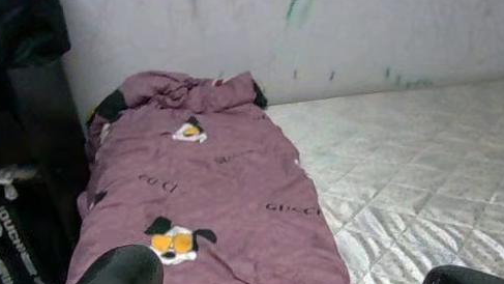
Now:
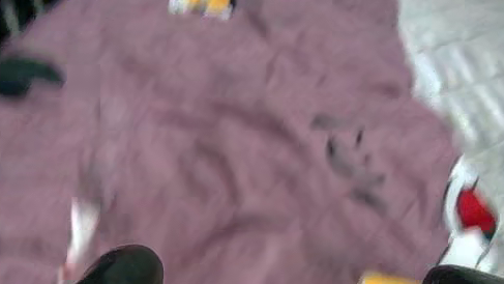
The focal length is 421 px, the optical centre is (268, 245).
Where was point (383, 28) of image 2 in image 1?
[310, 219]
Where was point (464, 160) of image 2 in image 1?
out of view
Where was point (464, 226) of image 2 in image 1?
out of view
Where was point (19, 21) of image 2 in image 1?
[4, 264]
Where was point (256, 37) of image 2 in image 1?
[223, 276]
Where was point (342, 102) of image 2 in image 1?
out of view
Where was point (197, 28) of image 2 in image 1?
[178, 282]
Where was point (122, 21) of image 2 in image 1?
out of view
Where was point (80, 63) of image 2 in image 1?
out of view
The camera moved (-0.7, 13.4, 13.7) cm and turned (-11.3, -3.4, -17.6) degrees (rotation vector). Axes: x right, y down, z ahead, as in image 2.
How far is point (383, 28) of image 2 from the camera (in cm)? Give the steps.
Same point in image 1: (310, 219)
Lens distortion: small
Without the rotation = (310, 219) rotated by (11.3, 3.4, 17.6) degrees = (356, 153)
Disparity in y = 153 - 28 = 125 px
Pixels from centre = 153 - 245 = -92 px
Depth = (focal length * move down - pixels from centre * move ahead) / disparity = (421 * 13.4 - (-92) * 13.7) / 125 = (5641.4 - (-1260.4)) / 125 = 6901.8 / 125 = 55.2 cm
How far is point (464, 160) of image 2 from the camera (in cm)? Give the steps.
Same point in image 1: out of view, so can't triangulate
Depth by eye ~ 30.1 cm
